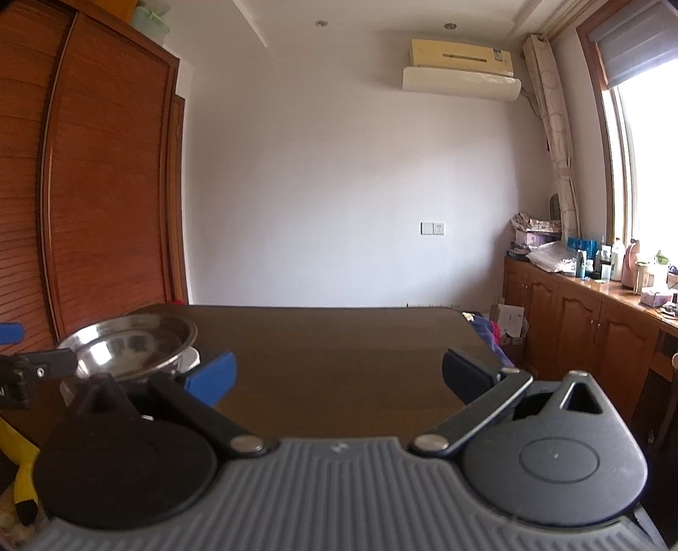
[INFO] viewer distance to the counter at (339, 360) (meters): 0.38
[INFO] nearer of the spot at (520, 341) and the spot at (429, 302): spot at (520, 341)
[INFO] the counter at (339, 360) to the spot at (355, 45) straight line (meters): 2.37
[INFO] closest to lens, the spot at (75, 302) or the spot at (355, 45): spot at (75, 302)
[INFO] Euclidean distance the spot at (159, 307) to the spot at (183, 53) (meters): 2.38
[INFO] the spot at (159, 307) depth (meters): 0.59
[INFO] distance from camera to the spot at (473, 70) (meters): 1.66
